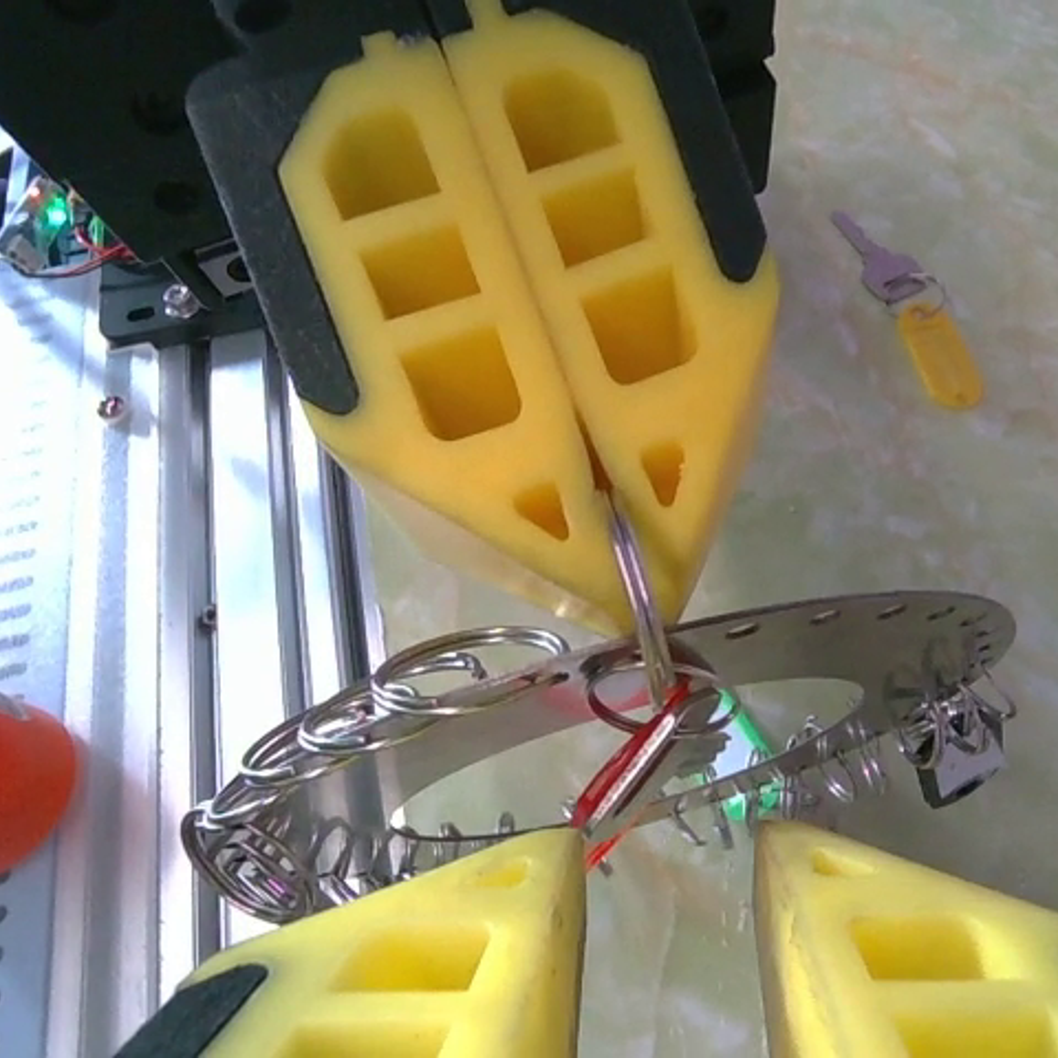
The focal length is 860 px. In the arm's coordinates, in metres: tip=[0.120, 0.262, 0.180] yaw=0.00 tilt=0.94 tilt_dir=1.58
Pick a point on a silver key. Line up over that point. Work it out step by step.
Silver key: at (891, 274)
Going straight down, the gripper lands at: (675, 950)
Error right in the picture ≈ 0.094 m
Error up in the picture ≈ 0.246 m
Picture right, in the arm's axes = (cos(yaw), sin(yaw)) = (cos(0.00), sin(0.00)) = (1.000, 0.000)
Picture up, in the arm's axes = (-sin(yaw), cos(yaw)) = (0.000, 1.000)
Move = error right * picture right + error up * picture up = 0.094 * (1.000, 0.000) + 0.246 * (0.000, 1.000) = (0.094, 0.246) m
Target = tip + move = (0.120, 0.262) + (0.094, 0.246) = (0.214, 0.508) m
Distance to move = sqrt(0.094^2 + 0.246^2) = 0.263 m
Lined up before the move (within 0.02 m)? 0.263 >= 0.02, so no
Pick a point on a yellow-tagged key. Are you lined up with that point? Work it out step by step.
Yellow-tagged key: at (929, 331)
Going straight down, the gripper lands at: (675, 950)
Error right in the picture ≈ 0.103 m
Error up in the picture ≈ 0.214 m
Picture right, in the arm's axes = (cos(yaw), sin(yaw)) = (cos(0.00), sin(0.00)) = (1.000, 0.000)
Picture up, in the arm's axes = (-sin(yaw), cos(yaw)) = (0.000, 1.000)
Move = error right * picture right + error up * picture up = 0.103 * (1.000, 0.000) + 0.214 * (0.000, 1.000) = (0.103, 0.214) m
Target = tip + move = (0.120, 0.262) + (0.103, 0.214) = (0.223, 0.476) m
Distance to move = sqrt(0.103^2 + 0.214^2) = 0.237 m
Lined up (within 0.02 m)? 0.237 >= 0.02, so no
